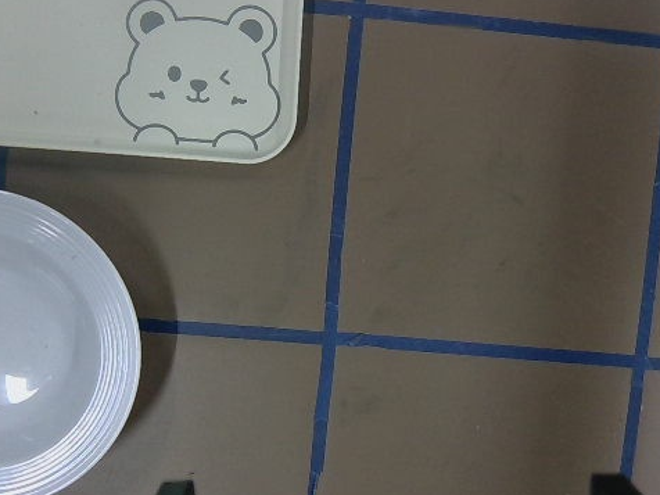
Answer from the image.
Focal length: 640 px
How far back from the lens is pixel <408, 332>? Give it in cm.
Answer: ~48.2 cm
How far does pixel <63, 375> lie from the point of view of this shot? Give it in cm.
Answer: ~46.8 cm
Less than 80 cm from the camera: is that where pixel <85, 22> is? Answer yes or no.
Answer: yes
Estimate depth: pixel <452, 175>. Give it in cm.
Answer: ~47.6 cm
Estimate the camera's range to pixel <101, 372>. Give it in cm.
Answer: ~45.3 cm
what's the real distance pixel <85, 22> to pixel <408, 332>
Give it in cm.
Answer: ~32.1 cm
